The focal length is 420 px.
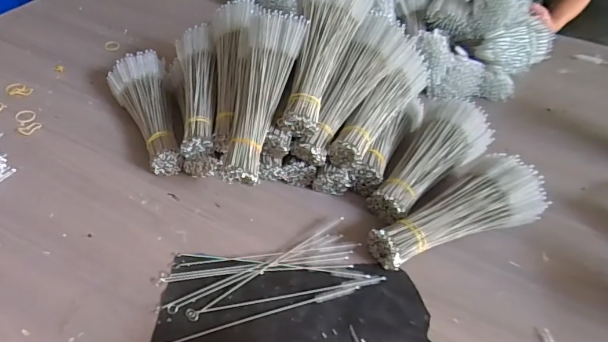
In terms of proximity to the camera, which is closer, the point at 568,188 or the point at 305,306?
the point at 305,306

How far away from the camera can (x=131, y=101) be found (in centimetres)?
64.3

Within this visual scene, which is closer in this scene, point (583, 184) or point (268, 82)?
point (268, 82)

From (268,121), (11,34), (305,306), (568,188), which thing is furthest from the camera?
(11,34)

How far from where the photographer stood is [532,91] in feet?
3.036

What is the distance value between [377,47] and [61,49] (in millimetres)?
634

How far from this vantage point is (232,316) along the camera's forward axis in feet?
1.500

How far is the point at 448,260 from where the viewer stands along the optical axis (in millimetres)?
562

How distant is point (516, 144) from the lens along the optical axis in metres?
0.808

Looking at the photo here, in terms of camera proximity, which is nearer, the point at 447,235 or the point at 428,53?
the point at 447,235

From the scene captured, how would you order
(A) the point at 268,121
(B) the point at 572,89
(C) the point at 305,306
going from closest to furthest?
(C) the point at 305,306
(A) the point at 268,121
(B) the point at 572,89

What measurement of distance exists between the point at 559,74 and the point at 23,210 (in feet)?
3.455

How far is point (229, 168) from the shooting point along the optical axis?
50.4 cm

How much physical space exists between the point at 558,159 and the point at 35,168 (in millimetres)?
845

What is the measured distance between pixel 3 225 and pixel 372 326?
475 millimetres

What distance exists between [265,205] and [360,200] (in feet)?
0.448

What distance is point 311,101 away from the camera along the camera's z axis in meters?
0.544

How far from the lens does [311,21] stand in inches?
22.77

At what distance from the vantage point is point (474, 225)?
57.3cm

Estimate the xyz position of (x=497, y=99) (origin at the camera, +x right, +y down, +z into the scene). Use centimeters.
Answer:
(35.4, -13.5, 85.2)

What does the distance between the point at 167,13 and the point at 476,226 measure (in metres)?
0.826

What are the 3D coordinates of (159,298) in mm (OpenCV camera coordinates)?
(-166, 146, 458)

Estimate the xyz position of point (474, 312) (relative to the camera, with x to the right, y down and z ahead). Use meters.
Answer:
(0.194, 0.165, 0.527)
